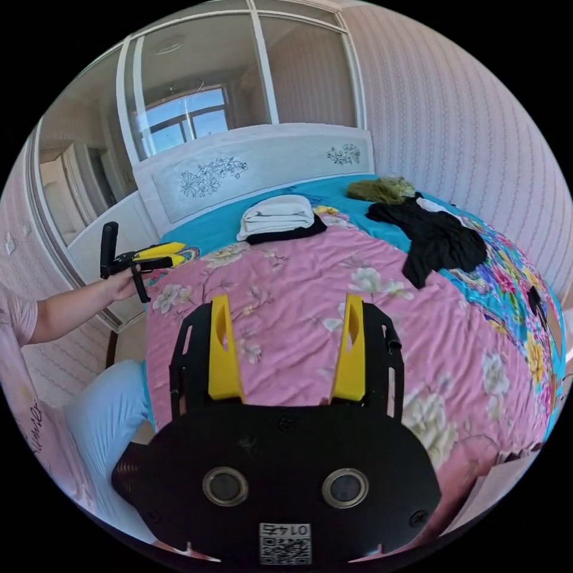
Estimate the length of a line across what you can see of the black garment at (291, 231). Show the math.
Real span: about 25.9 cm
Edges: (254, 244), (322, 221)
Span in pixels = sqrt((322 - 254)^2 + (244 - 221)^2) = 72 px
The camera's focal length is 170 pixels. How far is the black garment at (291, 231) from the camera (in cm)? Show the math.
Depth = focal length * real span / span in pixels = 170 * 25.9 / 72 = 61.2 cm
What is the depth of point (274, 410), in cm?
4.8
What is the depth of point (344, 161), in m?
1.05
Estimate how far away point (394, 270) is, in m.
0.41
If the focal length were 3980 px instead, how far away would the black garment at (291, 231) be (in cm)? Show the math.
Depth = focal length * real span / span in pixels = 3980 * 25.9 / 72 = 1431.7 cm
